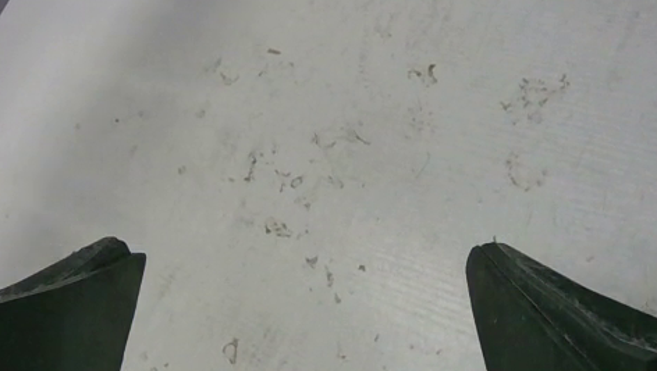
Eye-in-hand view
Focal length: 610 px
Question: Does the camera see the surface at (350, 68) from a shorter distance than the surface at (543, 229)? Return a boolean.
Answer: false

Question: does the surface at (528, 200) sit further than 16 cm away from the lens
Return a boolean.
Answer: true

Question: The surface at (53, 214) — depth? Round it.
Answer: 48 cm

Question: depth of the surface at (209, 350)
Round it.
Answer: 37 cm

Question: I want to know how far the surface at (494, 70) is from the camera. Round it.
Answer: 36 cm

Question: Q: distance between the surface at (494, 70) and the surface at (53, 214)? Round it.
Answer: 36 cm

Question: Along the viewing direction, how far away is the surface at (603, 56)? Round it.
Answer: 33 cm

